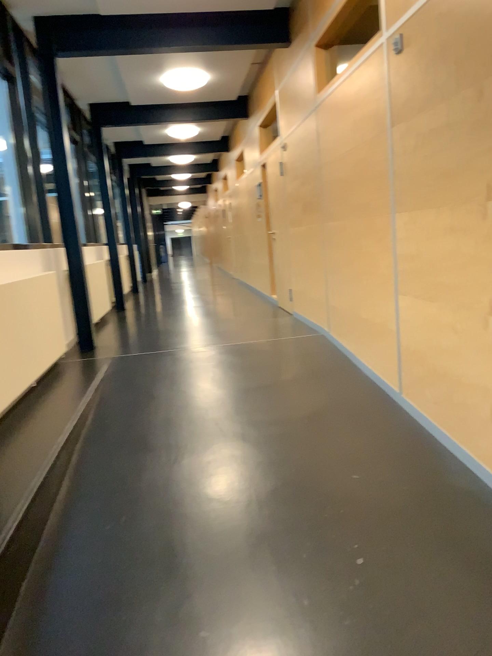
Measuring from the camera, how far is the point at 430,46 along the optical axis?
2.65 m

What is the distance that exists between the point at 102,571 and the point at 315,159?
380cm

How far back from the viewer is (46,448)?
2.85 meters

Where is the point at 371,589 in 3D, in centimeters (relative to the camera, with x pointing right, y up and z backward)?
(45, -96, -194)

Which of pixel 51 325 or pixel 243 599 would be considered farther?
pixel 51 325

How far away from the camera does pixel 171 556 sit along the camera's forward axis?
2.21m

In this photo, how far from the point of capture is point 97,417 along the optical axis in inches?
144

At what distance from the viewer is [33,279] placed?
3.87m

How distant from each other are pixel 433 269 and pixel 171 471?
175 centimetres

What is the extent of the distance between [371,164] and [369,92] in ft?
1.46

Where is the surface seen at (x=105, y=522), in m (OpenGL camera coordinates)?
(-0.63, -0.91, -2.46)

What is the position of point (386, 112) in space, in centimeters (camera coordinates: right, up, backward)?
(80, 117, -307)

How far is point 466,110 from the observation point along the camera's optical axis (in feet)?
7.98

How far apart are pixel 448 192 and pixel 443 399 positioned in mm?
1076

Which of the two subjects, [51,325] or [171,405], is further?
[51,325]

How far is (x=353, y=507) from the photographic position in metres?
2.45

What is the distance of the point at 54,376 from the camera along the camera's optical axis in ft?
14.0

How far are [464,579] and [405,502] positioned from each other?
51 centimetres

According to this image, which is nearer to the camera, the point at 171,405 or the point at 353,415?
the point at 353,415

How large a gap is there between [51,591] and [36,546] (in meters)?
0.28

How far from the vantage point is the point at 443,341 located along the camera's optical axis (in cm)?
284

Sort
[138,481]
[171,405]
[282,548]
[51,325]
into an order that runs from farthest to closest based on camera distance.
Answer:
[51,325], [171,405], [138,481], [282,548]

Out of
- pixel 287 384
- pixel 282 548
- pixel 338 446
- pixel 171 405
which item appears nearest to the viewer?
pixel 282 548
